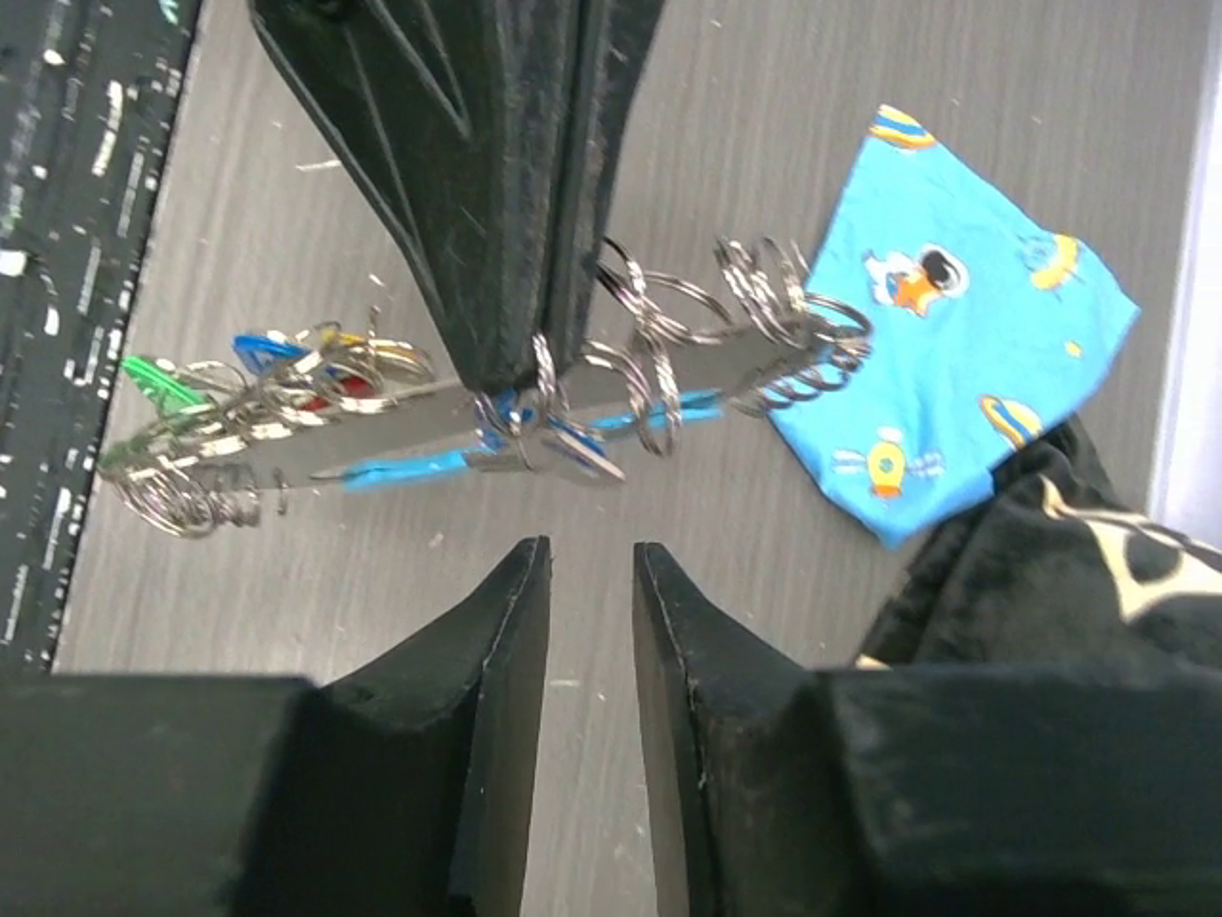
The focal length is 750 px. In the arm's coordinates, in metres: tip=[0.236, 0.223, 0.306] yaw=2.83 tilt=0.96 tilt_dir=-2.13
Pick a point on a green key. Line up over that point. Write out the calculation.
Green key: at (159, 386)
Spot straight below the gripper: (432, 520)
Gap right in the image ≈ -0.083 m
Gap up in the image ≈ 0.034 m
Image right, in the arm's axes = (cos(yaw), sin(yaw)) = (cos(2.83), sin(2.83)) = (-0.952, 0.307)
Image up, in the arm's axes = (-sin(yaw), cos(yaw)) = (-0.307, -0.952)
Move = gap right * image right + gap up * image up = -0.083 * (-0.952, 0.307) + 0.034 * (-0.307, -0.952) = (0.069, -0.058) m
New position = tip + move = (0.236, 0.223) + (0.069, -0.058) = (0.305, 0.165) m
Length of the move = sqrt(0.069^2 + (-0.058)^2) = 0.090 m
Lined up before moving (within 0.02 m)? 0.090 >= 0.02, so no
